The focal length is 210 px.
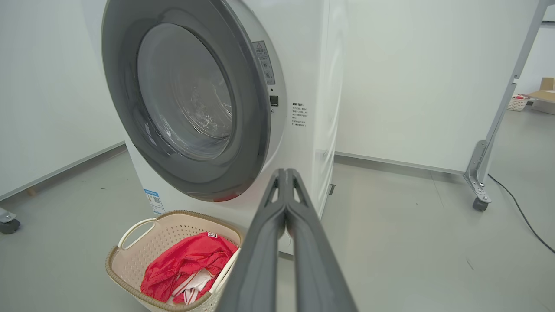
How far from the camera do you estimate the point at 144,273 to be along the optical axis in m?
0.523

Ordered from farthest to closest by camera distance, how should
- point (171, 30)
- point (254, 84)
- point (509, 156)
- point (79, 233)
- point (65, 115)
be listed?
point (509, 156) > point (65, 115) > point (79, 233) > point (171, 30) > point (254, 84)

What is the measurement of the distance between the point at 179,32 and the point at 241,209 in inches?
16.89

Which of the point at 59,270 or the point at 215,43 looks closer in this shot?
the point at 215,43

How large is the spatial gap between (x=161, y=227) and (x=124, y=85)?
37.6 centimetres

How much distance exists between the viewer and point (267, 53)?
1.230 feet

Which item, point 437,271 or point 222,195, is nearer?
point 222,195

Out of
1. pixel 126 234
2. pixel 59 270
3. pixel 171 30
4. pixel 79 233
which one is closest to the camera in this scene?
pixel 171 30

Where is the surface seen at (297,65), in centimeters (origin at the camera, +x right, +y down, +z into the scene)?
(3.6, -14.9, 35.4)

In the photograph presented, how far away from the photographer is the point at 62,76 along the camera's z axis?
90.3 cm

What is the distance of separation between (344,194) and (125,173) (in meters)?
1.034

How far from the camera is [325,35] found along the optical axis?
33.9 cm

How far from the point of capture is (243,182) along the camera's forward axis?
0.450 metres

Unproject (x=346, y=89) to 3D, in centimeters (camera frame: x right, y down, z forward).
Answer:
(29.6, -27.6, 89.1)

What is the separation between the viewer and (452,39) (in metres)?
0.685

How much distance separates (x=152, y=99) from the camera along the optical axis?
534 mm

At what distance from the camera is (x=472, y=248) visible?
2.030 ft

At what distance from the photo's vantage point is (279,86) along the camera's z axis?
39.8cm

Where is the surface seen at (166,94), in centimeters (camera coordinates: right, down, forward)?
(-27.8, -15.6, 54.3)

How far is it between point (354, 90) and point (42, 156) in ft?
4.482

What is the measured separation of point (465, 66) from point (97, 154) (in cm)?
165.1

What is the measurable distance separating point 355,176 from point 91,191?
1171 mm
